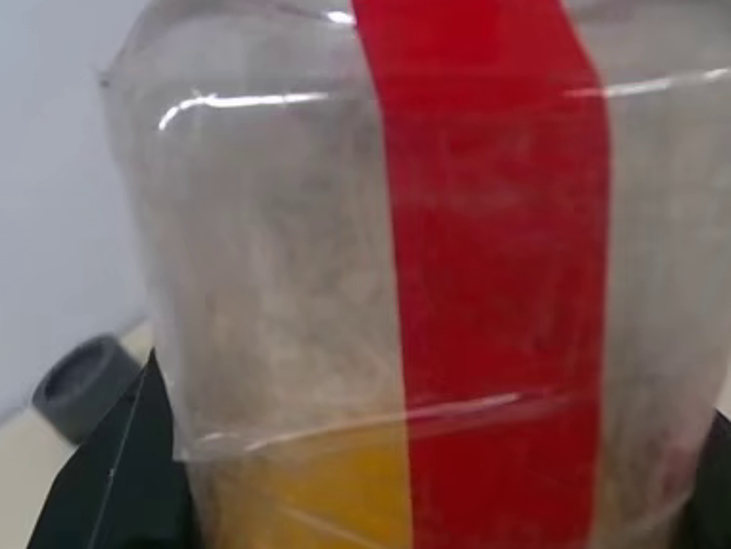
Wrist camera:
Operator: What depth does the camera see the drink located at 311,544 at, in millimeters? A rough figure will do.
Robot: Approx. 59 mm.
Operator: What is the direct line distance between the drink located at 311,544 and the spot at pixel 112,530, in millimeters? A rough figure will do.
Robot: Approx. 16 mm.
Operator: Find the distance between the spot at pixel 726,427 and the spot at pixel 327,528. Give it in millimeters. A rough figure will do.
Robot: Approx. 42 mm.
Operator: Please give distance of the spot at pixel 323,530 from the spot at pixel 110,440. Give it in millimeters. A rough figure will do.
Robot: Approx. 23 mm.
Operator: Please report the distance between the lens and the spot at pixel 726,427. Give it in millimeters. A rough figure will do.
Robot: Approx. 75 mm.
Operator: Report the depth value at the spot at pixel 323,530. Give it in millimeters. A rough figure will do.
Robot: Approx. 59 mm.
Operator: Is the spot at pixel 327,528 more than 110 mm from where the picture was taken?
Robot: No.
